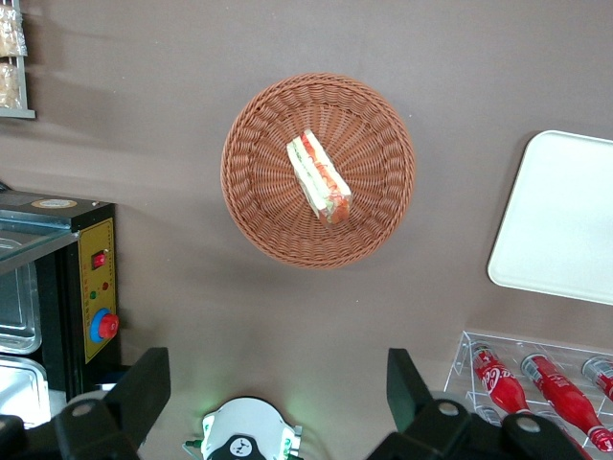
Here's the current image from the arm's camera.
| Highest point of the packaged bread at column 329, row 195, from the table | 13.2 centimeters |
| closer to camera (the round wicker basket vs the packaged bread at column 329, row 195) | The packaged bread |
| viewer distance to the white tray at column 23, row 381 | 60.0 centimeters |
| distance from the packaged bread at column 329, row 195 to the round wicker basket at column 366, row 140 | 15.0 centimeters |
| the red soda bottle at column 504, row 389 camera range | 56.8 centimeters |
